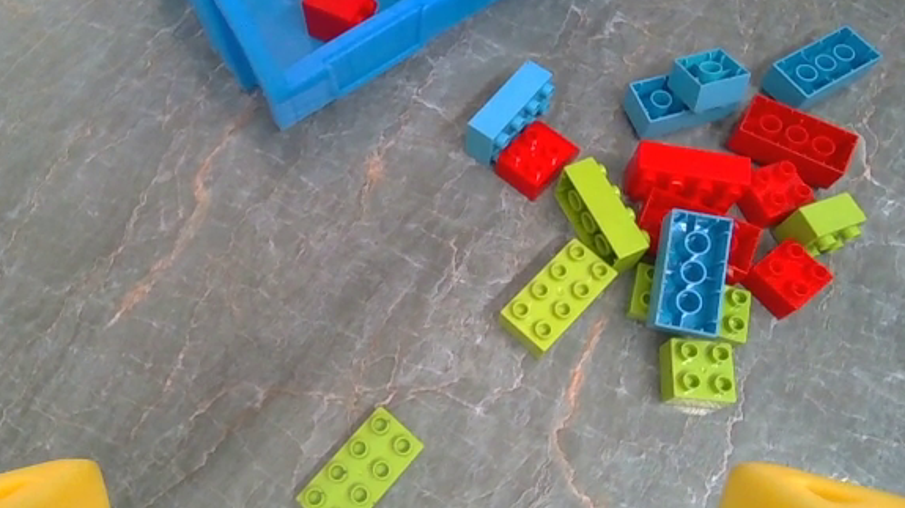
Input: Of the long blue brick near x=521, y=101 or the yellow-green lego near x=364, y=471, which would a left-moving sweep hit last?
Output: the yellow-green lego
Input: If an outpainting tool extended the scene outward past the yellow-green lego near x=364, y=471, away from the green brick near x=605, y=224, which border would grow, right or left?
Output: left
